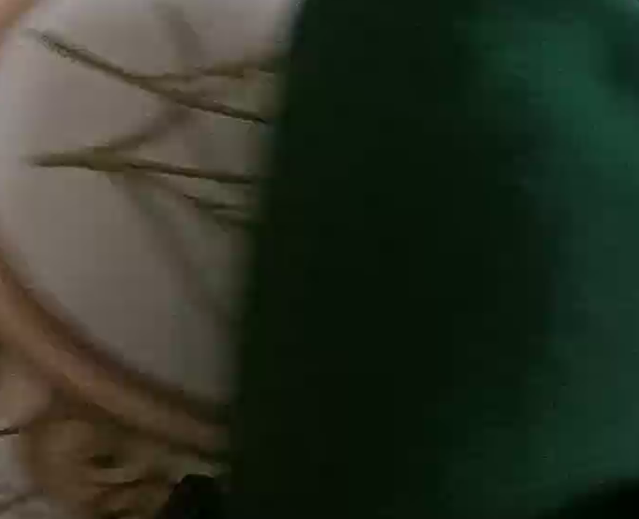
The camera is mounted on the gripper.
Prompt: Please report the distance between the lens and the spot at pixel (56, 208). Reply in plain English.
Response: About 12.5 centimeters from the camera.

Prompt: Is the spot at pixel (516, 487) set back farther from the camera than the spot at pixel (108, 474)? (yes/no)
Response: No

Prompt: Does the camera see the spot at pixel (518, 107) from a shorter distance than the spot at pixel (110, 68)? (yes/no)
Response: Yes

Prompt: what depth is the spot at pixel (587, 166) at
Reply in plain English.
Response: The spot at pixel (587, 166) sits about 9.3 centimeters away.

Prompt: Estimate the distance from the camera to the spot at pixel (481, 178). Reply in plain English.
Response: Maybe 9.5 centimeters.

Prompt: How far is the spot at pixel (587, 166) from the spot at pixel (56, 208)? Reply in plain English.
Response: The distance is about 11.4 centimeters.

